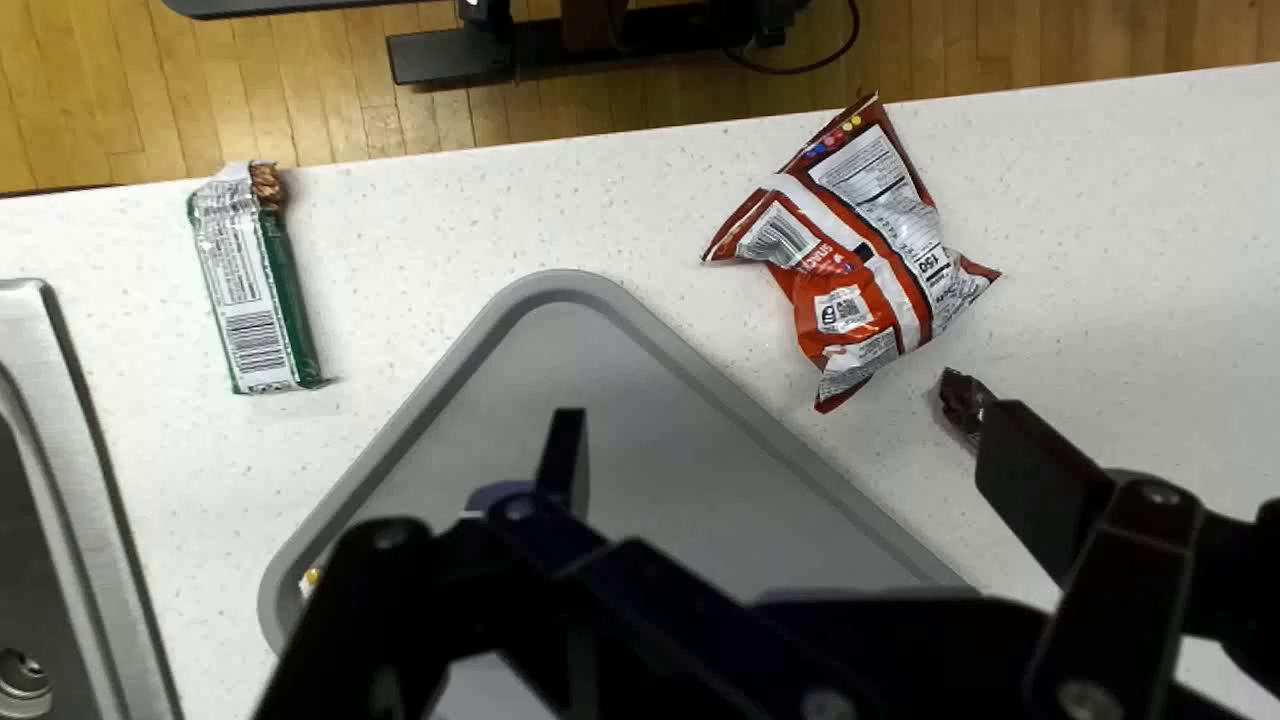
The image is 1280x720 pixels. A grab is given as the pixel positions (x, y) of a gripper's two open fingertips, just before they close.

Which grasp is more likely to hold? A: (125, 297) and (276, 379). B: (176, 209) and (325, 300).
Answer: B

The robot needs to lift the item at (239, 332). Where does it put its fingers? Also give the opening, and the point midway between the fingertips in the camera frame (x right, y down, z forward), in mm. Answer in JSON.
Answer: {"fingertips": [[200, 286], [318, 276]], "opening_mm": 63, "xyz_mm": [-214, -39, 404]}

